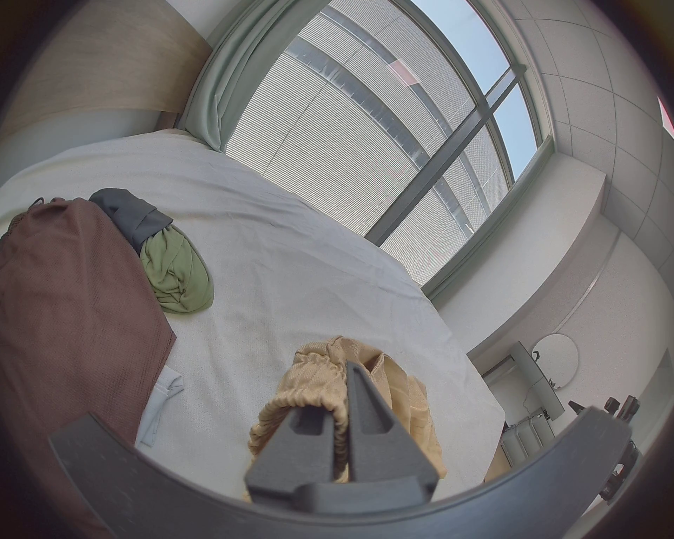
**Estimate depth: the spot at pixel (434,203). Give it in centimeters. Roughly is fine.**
140

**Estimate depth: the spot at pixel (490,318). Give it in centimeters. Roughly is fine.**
143

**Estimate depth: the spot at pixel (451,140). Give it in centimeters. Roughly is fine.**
114

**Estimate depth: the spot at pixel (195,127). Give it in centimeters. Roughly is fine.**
61

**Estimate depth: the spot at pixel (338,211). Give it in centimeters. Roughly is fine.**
135

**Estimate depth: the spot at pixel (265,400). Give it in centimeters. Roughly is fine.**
19

